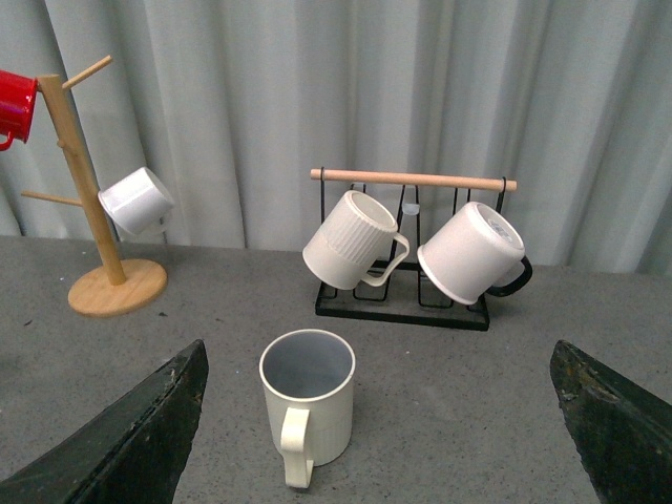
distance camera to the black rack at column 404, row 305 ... 576 millimetres
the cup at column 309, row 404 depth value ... 322 millimetres
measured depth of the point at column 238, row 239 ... 713 millimetres
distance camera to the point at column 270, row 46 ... 541 millimetres
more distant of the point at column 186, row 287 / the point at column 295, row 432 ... the point at column 186, row 287
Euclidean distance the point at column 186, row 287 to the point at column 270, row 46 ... 353 millimetres
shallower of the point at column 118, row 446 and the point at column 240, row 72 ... the point at column 118, row 446
